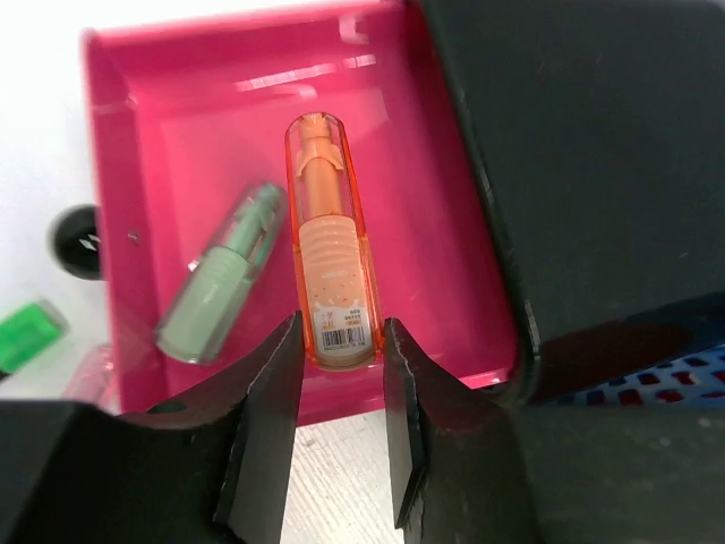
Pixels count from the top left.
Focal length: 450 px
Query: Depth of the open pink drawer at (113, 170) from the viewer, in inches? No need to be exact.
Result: I'd say 7in.
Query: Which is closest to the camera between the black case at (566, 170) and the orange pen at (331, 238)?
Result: I'd say the orange pen.
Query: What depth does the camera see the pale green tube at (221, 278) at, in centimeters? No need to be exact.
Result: Looks like 18cm.
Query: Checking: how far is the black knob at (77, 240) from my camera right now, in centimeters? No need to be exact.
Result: The black knob at (77, 240) sits about 16cm away.
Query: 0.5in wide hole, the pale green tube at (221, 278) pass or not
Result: No
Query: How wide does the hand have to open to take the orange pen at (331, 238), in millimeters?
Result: About 25mm.
